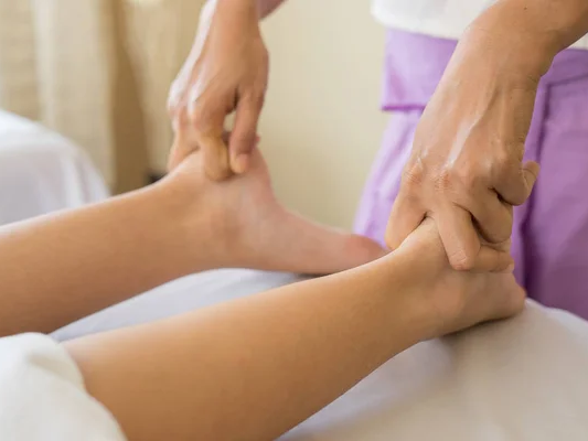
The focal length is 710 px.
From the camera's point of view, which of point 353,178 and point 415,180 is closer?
point 415,180

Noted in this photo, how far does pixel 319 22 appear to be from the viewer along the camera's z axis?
5.43ft

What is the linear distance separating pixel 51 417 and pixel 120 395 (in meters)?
0.07

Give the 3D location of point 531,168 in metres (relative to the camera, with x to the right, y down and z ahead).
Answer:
(0.23, -0.05, 0.69)

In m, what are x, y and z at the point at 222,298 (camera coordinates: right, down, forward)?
(-0.09, 0.10, 0.87)

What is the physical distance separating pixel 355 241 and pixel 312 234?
0.19 feet

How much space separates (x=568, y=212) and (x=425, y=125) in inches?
11.8

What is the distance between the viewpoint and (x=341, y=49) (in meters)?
1.63

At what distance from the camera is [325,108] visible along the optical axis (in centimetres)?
173

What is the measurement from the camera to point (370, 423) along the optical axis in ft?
2.06

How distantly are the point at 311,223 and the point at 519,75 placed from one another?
361 mm

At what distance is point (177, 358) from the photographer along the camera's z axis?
0.54 meters

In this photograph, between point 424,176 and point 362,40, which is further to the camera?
point 362,40

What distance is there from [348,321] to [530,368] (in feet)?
0.66

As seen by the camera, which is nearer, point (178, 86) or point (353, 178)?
point (178, 86)

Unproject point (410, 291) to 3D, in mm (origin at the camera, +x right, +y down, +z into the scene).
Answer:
(112, 68, 683)

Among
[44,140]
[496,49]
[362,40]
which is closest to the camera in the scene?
[496,49]

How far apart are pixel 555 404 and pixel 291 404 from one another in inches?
9.7

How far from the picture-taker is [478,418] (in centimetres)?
63

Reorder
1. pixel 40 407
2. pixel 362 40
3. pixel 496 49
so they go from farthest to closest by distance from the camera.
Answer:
pixel 362 40
pixel 496 49
pixel 40 407

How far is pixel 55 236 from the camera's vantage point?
0.78 m

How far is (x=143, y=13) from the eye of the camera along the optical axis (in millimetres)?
1844

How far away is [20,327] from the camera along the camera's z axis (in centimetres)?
73
